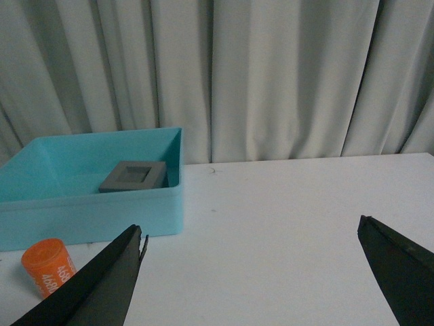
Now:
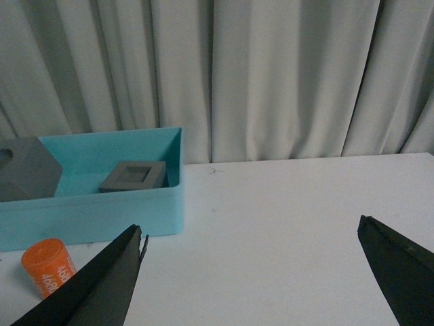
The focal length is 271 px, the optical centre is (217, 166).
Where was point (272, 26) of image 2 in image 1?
[272, 26]
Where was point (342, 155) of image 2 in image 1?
[341, 155]
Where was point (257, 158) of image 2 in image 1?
[256, 158]
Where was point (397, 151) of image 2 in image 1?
[396, 151]
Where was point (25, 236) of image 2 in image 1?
[25, 236]
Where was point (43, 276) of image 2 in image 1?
[43, 276]
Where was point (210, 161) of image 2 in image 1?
[210, 161]
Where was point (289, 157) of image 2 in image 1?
[288, 157]
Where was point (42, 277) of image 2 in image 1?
[42, 277]
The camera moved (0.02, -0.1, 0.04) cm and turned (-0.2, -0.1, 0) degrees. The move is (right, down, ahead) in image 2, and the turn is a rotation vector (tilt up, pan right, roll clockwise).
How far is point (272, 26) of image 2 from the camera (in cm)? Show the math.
Match in image 1: (272, 26)
Lens distortion: small
Without the rotation = (272, 26) rotated by (0.2, 0.1, 0) degrees = (273, 25)
Parallax in x = 273 - 272 = 1 px, too small to triangulate
Depth ≈ 48.9 cm
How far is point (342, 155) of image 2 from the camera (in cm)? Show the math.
Match in image 1: (341, 155)
Lens distortion: small
Without the rotation = (341, 155) rotated by (0.2, 0.1, 0) degrees = (342, 154)
Parallax in y = 154 - 155 = -1 px, too small to triangulate
Depth ≈ 66.3 cm
